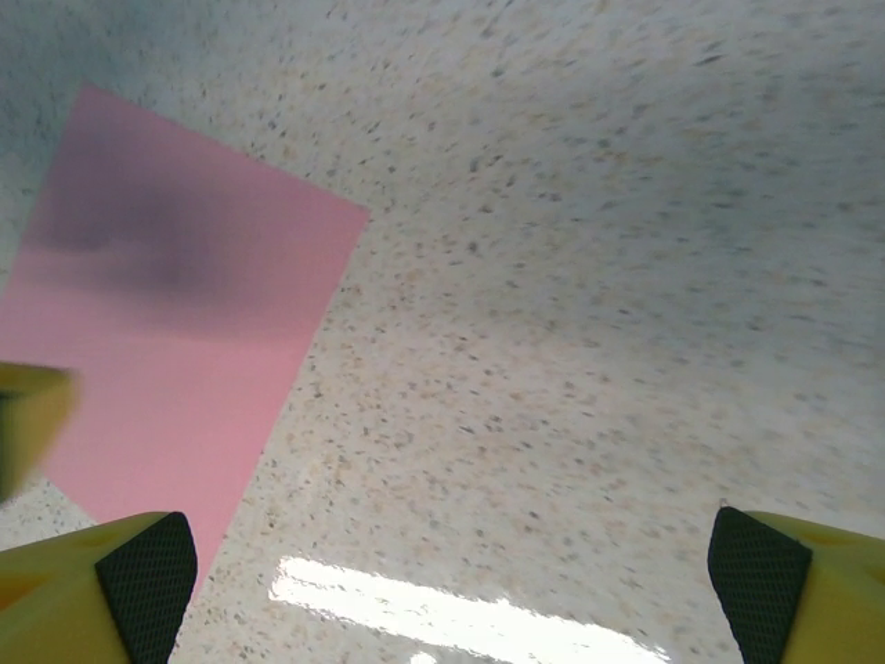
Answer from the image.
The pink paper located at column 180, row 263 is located 21 centimeters from the end effector's fingertips.
